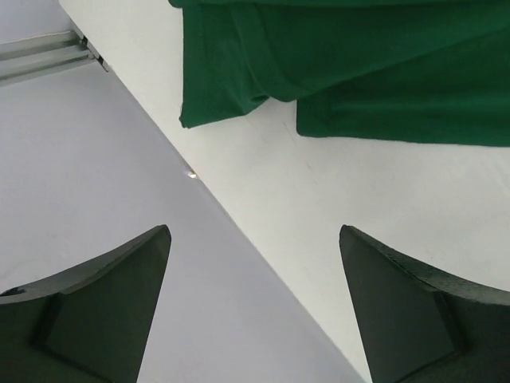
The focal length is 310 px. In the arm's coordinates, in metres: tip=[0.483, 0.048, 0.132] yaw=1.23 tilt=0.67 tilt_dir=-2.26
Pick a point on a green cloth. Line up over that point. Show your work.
Green cloth: pixel (415, 71)
Going straight down, the gripper lands at: (352, 139)
Offset right in the image ≈ 0.027 m
Offset up in the image ≈ 0.051 m
Image right, in the arm's axes = (cos(yaw), sin(yaw)) = (cos(1.23), sin(1.23)) = (0.334, 0.942)
Image up, in the arm's axes = (-sin(yaw), cos(yaw)) = (-0.942, 0.334)
Move = offset right × image right + offset up × image up = 0.027 × (0.334, 0.942) + 0.051 × (-0.942, 0.334) = (-0.039, 0.042) m
New position = tip + move = (0.483, 0.048) + (-0.039, 0.042) = (0.444, 0.090) m
Distance to move = √((-0.039)² + 0.042²) = 0.057 m
Lined up to begin with (within 0.02 m)? 0.057 ≥ 0.02, so no
